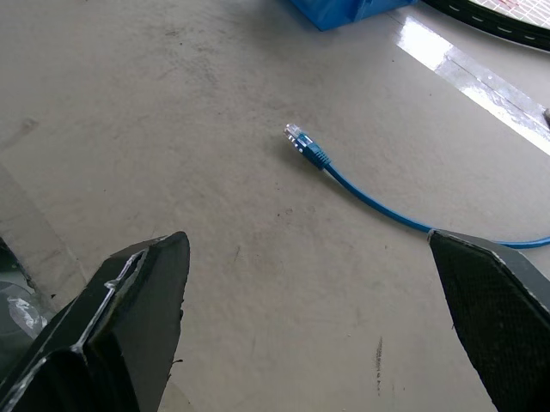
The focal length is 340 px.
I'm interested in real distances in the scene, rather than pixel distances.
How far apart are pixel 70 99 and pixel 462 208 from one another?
0.252m

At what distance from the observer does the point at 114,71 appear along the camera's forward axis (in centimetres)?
22.2

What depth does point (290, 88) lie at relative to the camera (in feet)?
0.774

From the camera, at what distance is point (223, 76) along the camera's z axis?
0.233 metres

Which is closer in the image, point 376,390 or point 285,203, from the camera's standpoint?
point 376,390

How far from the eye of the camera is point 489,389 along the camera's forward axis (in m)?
0.073

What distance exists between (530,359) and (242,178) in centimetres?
15.9

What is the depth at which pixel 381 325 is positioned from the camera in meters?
0.165

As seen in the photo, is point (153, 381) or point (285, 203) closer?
point (153, 381)

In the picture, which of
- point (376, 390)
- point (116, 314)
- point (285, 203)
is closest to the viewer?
point (116, 314)

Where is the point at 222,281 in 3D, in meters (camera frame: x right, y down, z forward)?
(-0.024, 0.037, 0.168)

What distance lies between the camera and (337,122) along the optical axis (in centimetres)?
22.7

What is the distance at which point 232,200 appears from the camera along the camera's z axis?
0.192 meters

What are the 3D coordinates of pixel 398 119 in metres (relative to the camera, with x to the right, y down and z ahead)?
(0.090, -0.061, 0.239)

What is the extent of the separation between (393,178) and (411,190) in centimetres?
1.3

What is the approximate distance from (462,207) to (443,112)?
0.267 feet

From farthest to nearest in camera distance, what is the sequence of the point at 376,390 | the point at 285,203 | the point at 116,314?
the point at 285,203 → the point at 376,390 → the point at 116,314

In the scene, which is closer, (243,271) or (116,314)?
(116,314)

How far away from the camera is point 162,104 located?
213mm

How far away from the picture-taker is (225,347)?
0.154 meters

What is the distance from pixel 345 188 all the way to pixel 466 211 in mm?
78

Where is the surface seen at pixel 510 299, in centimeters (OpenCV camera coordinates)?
(4.7, 1.8, 6.6)

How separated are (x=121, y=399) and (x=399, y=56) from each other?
0.298m
